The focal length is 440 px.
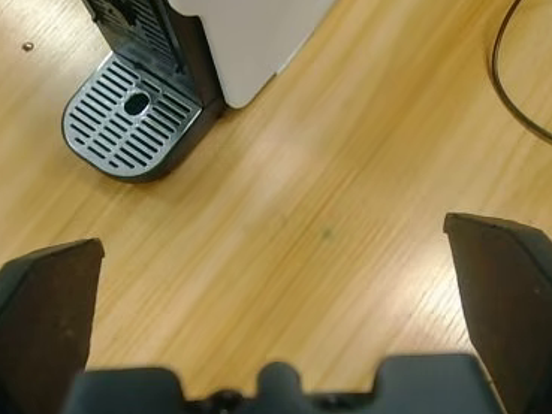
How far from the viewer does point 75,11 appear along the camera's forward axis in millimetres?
383

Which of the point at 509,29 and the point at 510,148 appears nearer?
the point at 510,148

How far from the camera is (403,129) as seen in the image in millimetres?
328

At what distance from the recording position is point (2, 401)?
74mm

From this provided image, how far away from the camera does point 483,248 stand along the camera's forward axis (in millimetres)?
104

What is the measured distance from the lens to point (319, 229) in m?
0.306

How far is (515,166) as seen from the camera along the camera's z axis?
1.026ft

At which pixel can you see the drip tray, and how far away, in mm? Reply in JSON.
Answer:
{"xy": [135, 117], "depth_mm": 316}

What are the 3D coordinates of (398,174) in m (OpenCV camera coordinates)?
(0.086, -0.022, 0.317)

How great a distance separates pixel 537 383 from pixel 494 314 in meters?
0.020

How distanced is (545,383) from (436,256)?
224mm

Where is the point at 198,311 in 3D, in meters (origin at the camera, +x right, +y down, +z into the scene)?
(-0.052, 0.070, 0.291)

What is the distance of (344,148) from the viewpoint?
326 mm

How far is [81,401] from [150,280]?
0.844 feet

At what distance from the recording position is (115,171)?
11.89 inches

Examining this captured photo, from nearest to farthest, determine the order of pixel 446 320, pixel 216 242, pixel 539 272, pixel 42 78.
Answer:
pixel 539 272 < pixel 446 320 < pixel 216 242 < pixel 42 78

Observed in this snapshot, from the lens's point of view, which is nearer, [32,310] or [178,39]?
[32,310]

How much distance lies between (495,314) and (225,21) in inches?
8.68
